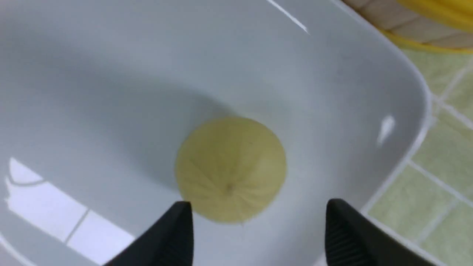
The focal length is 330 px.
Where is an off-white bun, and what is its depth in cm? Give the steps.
Position in the image: (230, 161)
Opposite edges: (189, 135), (270, 202)
Apparent size = √((270 - 189)² + (202 - 135)²) = 105 px
True size ≈ 4.9 cm
Depth = focal length · true size / apparent size = 330 · 4.9 / 105 = 15.4 cm
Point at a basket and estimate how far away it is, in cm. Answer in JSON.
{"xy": [427, 25], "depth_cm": 13.6}
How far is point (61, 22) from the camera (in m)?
0.175
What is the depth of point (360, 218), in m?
0.098
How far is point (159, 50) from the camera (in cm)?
17.5
